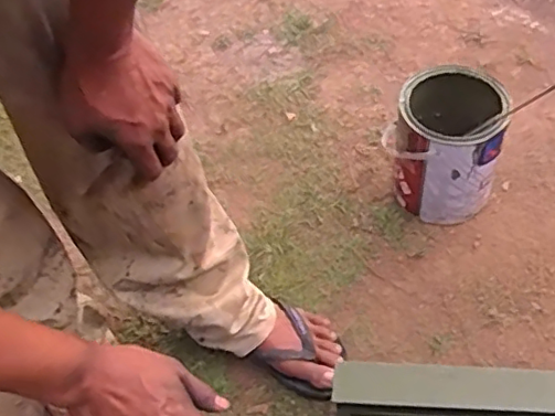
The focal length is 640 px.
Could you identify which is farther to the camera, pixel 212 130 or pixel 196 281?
pixel 212 130

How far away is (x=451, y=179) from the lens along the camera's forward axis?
0.93 meters

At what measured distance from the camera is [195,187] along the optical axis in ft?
2.52

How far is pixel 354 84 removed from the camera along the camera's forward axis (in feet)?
4.07

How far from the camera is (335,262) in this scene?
101.6 centimetres

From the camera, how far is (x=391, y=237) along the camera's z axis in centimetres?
102.2

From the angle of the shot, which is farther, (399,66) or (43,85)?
(399,66)

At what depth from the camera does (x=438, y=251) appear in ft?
3.27

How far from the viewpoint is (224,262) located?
2.761 ft

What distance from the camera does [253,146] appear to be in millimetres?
1191

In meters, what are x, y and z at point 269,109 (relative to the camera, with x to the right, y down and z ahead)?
(-0.011, -0.186, 1.235)

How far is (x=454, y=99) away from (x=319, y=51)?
39.6cm

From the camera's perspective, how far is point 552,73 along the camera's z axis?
46.65 inches

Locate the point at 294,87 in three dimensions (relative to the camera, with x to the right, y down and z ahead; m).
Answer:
(0.036, -0.233, 1.260)

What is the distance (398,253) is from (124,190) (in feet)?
1.55

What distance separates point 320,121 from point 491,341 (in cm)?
52.2

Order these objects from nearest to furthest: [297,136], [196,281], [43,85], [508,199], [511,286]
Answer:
[43,85] < [196,281] < [511,286] < [508,199] < [297,136]

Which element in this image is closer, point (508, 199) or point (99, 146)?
point (99, 146)

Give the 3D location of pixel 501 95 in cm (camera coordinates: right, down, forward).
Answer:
(33.2, -16.7, 92.1)

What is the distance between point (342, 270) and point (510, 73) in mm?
538

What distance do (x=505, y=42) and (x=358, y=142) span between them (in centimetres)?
39.3

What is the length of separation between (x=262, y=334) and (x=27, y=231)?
324 mm

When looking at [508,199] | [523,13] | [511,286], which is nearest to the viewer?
[511,286]
